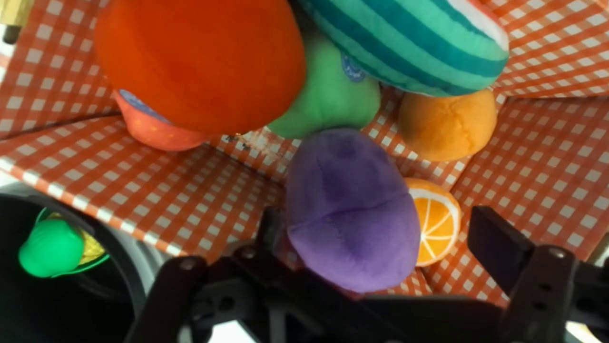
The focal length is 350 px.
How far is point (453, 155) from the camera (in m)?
0.209
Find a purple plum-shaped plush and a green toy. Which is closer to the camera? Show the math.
Purple plum-shaped plush: pixel (353, 205), depth ≈ 14.3 cm
Green toy: pixel (50, 247), depth ≈ 19.6 cm
Depths: 14.3 < 19.6
Answer: purple plum-shaped plush
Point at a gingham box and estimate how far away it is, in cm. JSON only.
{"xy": [547, 157], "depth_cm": 20.1}
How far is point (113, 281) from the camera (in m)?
0.249
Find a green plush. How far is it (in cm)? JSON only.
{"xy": [329, 90], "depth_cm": 17.0}
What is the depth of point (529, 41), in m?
0.179
